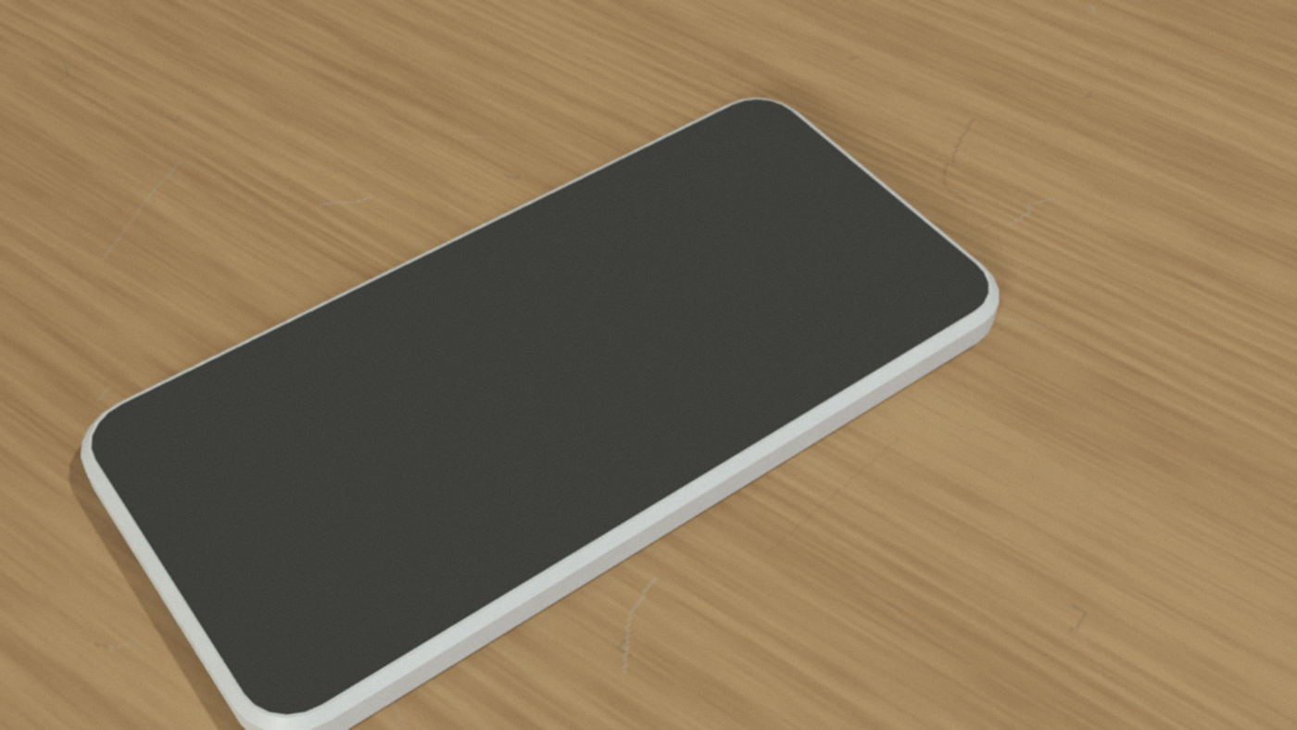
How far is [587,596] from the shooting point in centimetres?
24.4

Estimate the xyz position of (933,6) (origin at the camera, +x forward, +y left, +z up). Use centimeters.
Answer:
(34.2, -6.2, 7.8)

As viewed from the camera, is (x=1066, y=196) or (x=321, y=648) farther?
(x=1066, y=196)

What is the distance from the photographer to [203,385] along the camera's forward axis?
26.0 centimetres

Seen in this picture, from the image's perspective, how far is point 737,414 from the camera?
0.26m

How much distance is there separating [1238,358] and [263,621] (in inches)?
6.77

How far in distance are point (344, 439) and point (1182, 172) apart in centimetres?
17.1

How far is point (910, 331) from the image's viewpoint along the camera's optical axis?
269mm

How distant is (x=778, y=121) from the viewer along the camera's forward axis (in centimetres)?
30.4

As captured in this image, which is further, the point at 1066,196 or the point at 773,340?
the point at 1066,196

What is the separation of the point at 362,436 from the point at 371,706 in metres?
0.05

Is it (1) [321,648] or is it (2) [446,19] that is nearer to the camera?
(1) [321,648]

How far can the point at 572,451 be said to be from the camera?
0.25 meters

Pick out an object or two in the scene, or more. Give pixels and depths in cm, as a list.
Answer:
- phone (522, 409): 25.7 cm

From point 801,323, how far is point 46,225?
0.14 metres

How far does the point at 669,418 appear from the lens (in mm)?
256

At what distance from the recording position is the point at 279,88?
32.2cm

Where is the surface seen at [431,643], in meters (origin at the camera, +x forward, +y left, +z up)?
(0.229, 0.032, -0.041)
